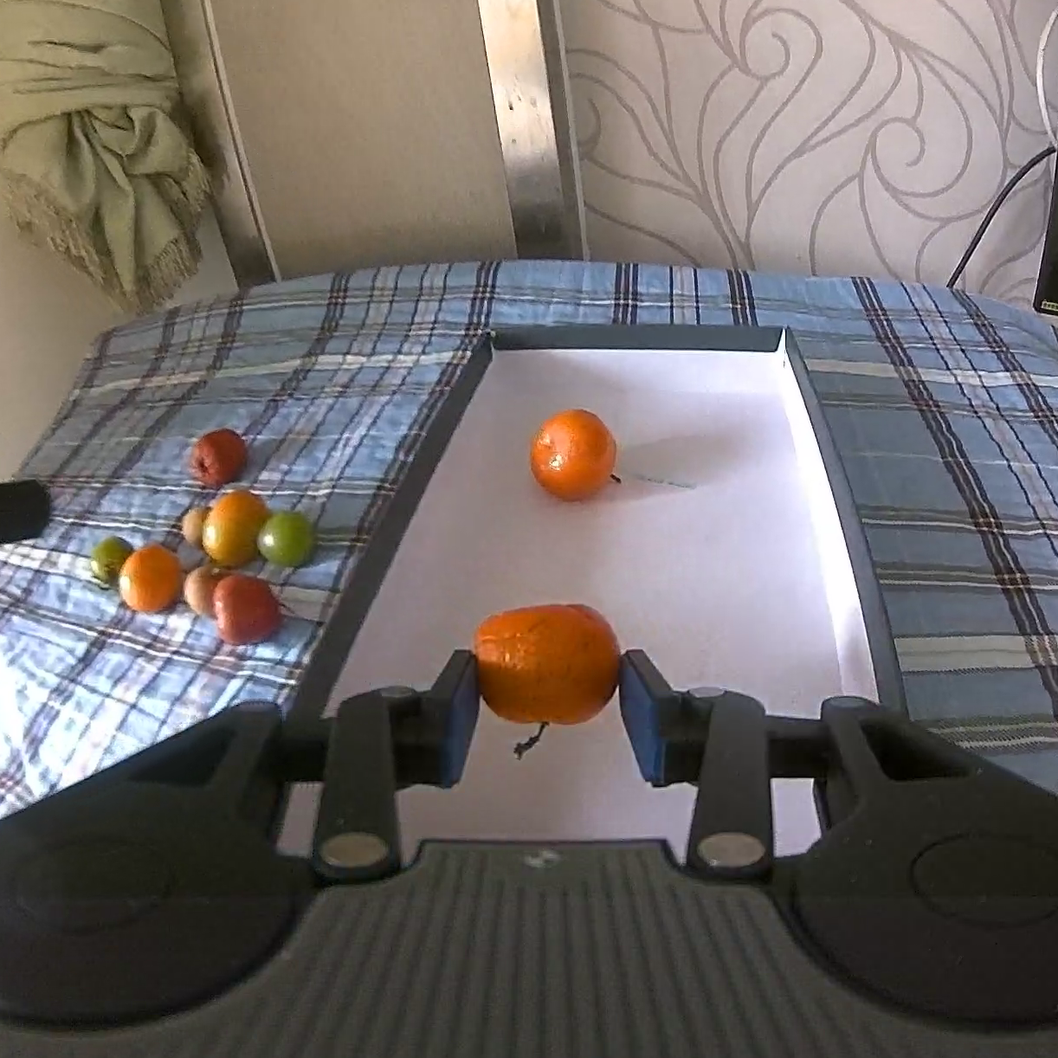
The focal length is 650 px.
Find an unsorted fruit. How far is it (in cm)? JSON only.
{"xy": [151, 575], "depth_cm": 27.0}
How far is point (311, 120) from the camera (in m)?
0.521
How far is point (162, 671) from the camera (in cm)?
24.3
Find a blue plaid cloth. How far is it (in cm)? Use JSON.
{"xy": [1055, 610], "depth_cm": 20.7}
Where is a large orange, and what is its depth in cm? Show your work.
Pixel: (575, 446)
Endpoints: (542, 486), (604, 423)
Size in pixels = √((604 − 542)² + (486 − 423)²) = 88 px
Actual size ≈ 3.9 cm
Depth = focal length × actual size / size in pixels = 650 × 3.9 / 88 = 28.8 cm
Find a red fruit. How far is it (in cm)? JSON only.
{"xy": [219, 454], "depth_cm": 34.1}
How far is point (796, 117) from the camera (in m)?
0.478
